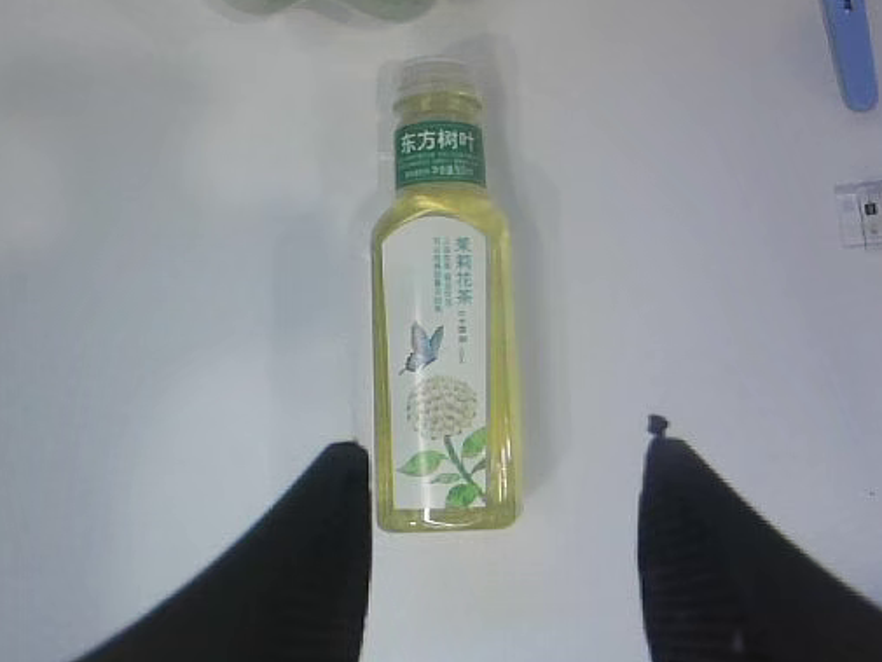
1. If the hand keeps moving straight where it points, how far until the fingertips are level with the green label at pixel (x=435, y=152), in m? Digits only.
0.268
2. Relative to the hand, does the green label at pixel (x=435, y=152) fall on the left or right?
left
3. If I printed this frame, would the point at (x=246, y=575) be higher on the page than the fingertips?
No
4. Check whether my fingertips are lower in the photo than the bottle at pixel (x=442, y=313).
Yes
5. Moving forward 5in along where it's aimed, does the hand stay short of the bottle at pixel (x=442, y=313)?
Yes
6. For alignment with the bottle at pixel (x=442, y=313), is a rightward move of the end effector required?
No
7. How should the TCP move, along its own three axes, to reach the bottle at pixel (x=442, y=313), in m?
left by 0.023, down by 0.068 and forward by 0.224
